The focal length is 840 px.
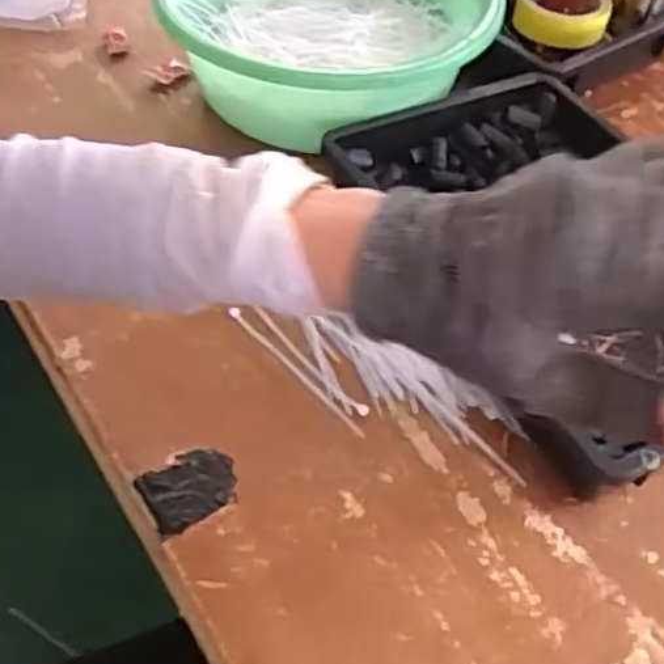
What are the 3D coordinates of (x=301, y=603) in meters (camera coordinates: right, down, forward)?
(-0.018, 0.160, 0.502)

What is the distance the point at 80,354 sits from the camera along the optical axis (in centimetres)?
60.3

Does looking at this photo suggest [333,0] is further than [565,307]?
Yes

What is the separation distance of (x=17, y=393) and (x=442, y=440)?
2.389 feet

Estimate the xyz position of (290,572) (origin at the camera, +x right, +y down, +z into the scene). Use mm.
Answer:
(-26, 146, 514)

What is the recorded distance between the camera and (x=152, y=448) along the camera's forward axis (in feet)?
1.82

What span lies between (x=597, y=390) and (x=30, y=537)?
3.397 feet

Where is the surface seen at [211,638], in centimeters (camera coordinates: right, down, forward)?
(-6.9, 17.4, 48.3)

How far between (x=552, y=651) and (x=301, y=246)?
12.41 inches

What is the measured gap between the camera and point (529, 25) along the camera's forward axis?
867 mm

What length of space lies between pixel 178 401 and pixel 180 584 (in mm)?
132

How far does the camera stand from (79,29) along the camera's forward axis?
0.88 m

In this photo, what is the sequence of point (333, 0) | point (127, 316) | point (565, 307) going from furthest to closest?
point (333, 0)
point (127, 316)
point (565, 307)

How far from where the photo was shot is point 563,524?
55.2 centimetres

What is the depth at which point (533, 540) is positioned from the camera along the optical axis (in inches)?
21.34

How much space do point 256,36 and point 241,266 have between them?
1.745 feet

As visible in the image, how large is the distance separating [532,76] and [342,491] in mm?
437

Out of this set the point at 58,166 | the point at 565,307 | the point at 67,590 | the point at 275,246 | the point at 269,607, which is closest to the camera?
the point at 565,307

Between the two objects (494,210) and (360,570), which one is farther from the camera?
(360,570)

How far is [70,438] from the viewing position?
113.2 cm

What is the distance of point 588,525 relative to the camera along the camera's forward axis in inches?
21.77

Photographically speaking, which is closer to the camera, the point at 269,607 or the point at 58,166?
the point at 58,166

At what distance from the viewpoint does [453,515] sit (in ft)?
1.81
